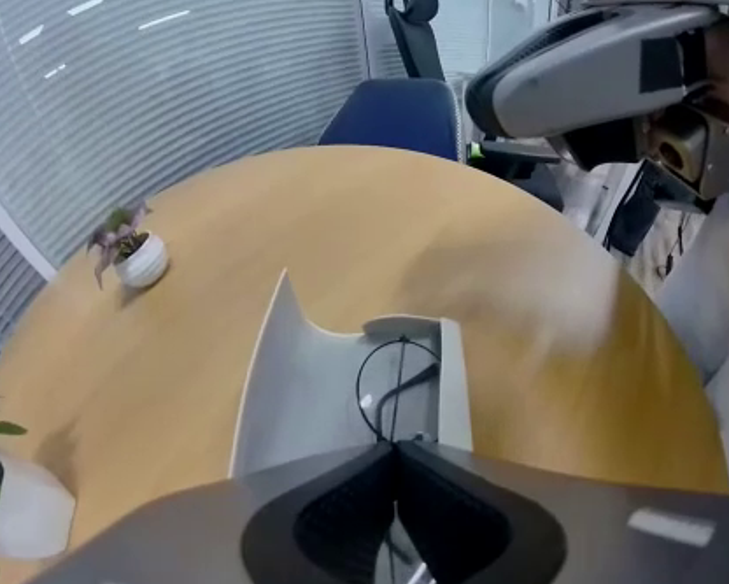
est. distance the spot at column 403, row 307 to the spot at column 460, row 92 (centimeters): 163.8
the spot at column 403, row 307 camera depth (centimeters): 19.0
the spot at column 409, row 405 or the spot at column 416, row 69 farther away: spot at column 416, row 69
